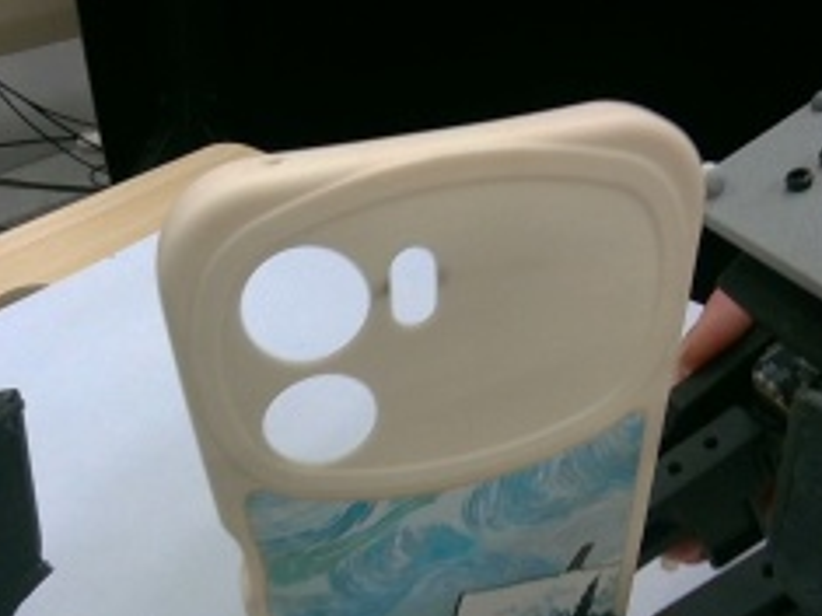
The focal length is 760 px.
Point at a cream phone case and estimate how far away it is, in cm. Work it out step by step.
Position in the image: (498, 439)
Opposite edges: (210, 488), (659, 415)
Span in pixels = sqrt((659 - 210)^2 + (488 - 415)^2) = 455 px
Physical span ≈ 7.7 cm
Distance from the camera = focal length * physical span / span in pixels = 760 * 7.7 / 455 = 12.9 cm
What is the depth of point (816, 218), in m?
0.130
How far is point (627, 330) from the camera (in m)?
0.119
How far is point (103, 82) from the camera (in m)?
1.312
